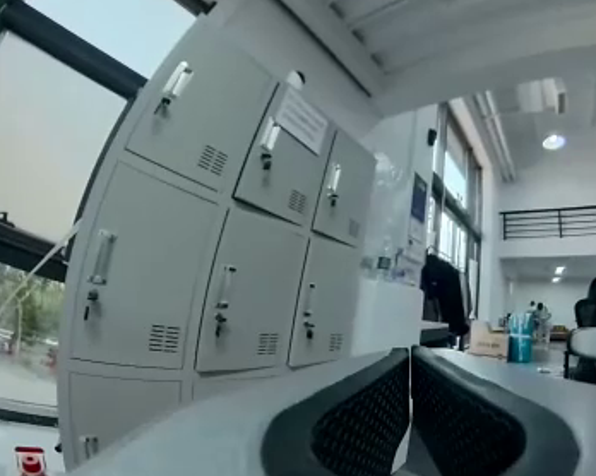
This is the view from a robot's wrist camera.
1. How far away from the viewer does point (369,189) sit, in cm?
approximately 111.2 cm
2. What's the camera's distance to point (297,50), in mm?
approximately 1407 mm
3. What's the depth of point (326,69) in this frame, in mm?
approximately 1561 mm
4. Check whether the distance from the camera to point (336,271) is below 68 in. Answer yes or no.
yes
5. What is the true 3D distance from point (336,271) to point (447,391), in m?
approximately 0.918 m
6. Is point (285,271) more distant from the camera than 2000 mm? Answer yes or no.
no
